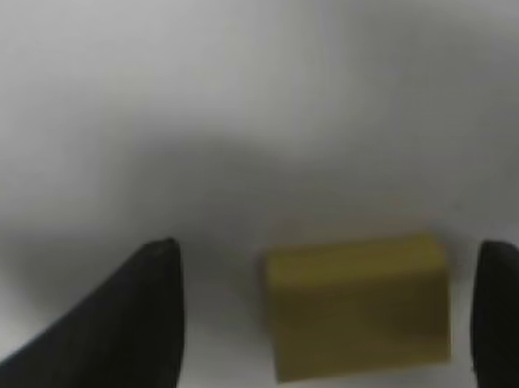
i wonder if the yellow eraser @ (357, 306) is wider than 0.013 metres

yes

